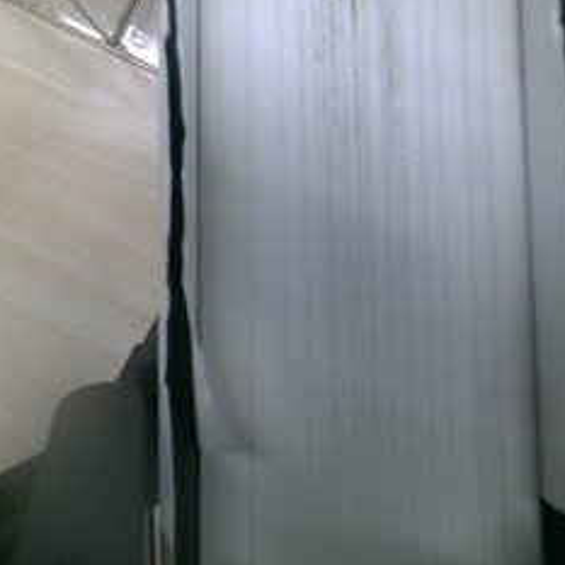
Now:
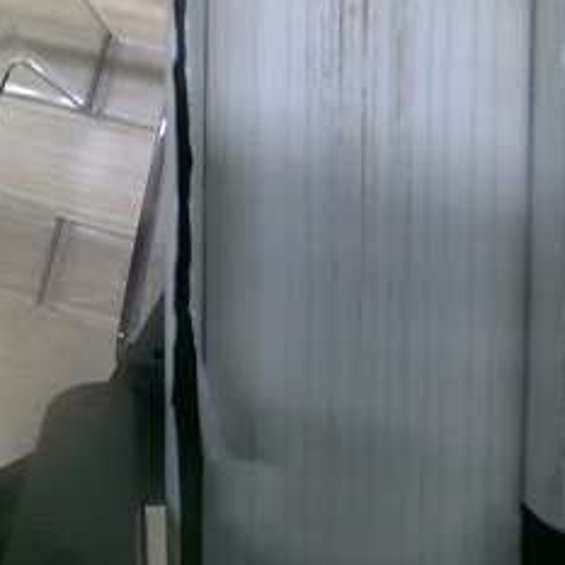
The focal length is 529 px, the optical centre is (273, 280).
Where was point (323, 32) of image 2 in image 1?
moved
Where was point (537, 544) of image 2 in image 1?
on the gripper
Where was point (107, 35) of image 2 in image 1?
out of view
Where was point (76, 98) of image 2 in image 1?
out of view
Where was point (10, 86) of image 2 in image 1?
out of view
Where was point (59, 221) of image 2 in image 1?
out of view
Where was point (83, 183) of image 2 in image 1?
out of view
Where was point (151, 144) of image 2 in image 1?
out of view
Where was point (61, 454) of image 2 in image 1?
on the gripper
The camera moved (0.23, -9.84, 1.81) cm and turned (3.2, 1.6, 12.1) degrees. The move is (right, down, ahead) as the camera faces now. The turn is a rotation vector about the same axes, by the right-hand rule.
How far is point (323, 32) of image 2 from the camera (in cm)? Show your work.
Match in image 1: it moved, so can't triangulate
Depth by eye ~ 6.4 cm
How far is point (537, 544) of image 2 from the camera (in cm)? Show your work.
Match in image 1: it moves with the camera, so can't triangulate
Depth by eye ~ 6.4 cm
